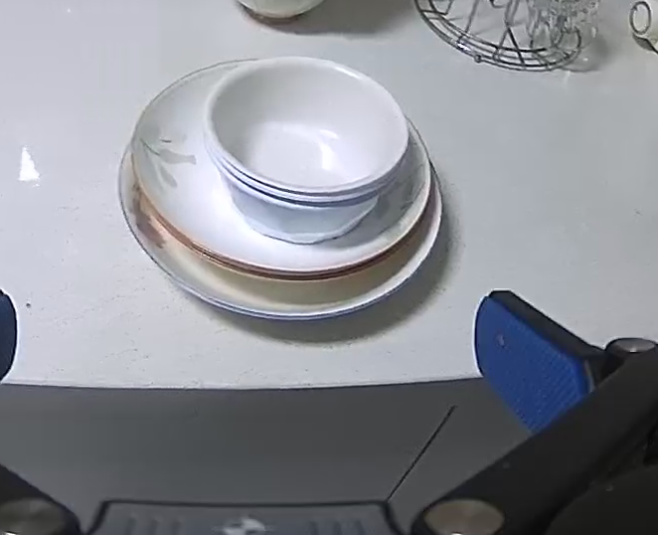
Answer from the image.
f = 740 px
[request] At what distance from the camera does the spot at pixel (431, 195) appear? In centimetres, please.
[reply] 46.6 centimetres
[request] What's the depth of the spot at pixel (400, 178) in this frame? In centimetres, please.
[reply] 45.6 centimetres
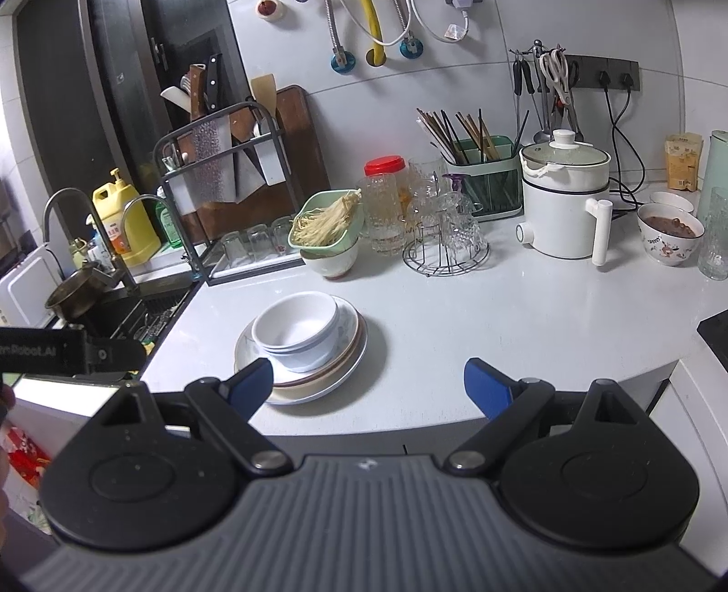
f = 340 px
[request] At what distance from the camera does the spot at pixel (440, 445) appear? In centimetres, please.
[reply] 35.0 centimetres
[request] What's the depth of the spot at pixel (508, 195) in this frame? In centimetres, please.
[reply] 69.1 centimetres
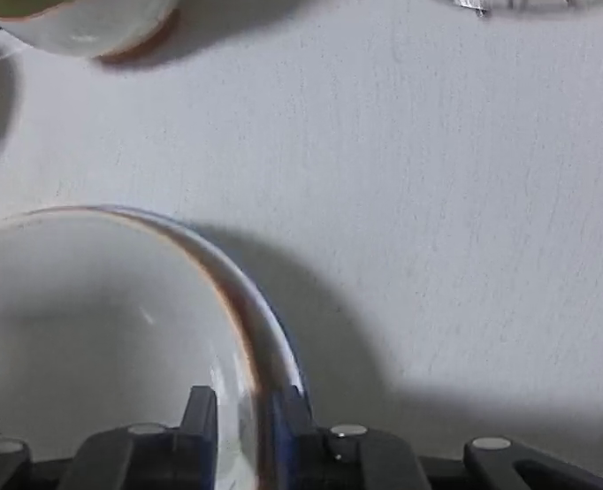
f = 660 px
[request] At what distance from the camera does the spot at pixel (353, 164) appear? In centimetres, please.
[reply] 25.5 centimetres
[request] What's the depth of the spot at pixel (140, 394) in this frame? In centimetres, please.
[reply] 21.2 centimetres
